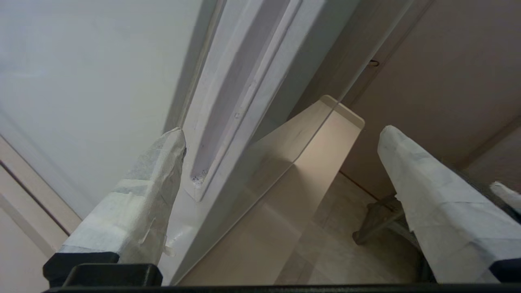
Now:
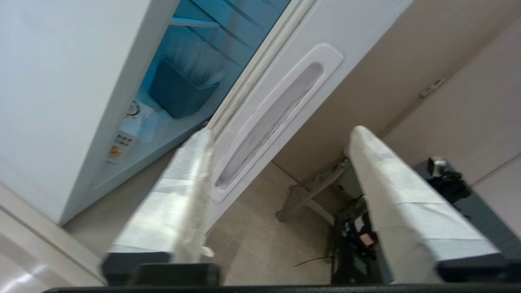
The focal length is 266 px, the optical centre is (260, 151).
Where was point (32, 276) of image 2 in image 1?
out of view
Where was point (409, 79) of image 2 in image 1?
out of view
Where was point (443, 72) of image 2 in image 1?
out of view
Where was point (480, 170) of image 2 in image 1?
out of view
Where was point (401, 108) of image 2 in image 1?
[515, 112]
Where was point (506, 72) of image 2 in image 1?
out of view
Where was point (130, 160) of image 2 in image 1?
hidden
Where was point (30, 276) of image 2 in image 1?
out of view
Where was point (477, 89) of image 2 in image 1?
out of view
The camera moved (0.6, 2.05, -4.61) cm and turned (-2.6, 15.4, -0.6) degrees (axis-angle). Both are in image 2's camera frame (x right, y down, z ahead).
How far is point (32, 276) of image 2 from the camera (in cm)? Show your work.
Same point in image 1: out of view, so can't triangulate
Estimated depth ≈ 25.0 cm
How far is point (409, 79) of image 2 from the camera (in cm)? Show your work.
Same point in image 1: out of view, so can't triangulate
Estimated depth ≈ 154.1 cm
